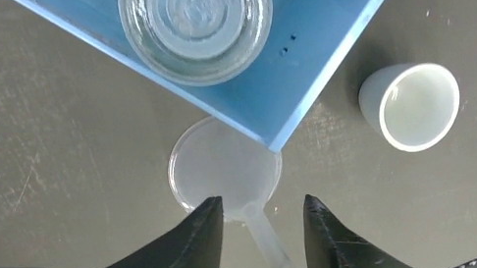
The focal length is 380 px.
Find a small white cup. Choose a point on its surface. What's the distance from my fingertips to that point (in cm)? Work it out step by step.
Where the fingertips would meet: at (261, 206), depth ≈ 14.9 cm
Small white cup: at (407, 101), depth ≈ 21.7 cm
Ahead = object depth - fingertip depth = 21.7 - 14.9 = 6.8 cm
Right of the fingertips ≈ 8.4 cm
Down from the fingertips ≈ -5.0 cm
Distance = √(ahead² + right² + down²) = √(6.8² + 8.4² + (-5.0)²) = 11.9 cm
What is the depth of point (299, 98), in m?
0.130
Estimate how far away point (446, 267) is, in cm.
29.2
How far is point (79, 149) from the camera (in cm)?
18.9
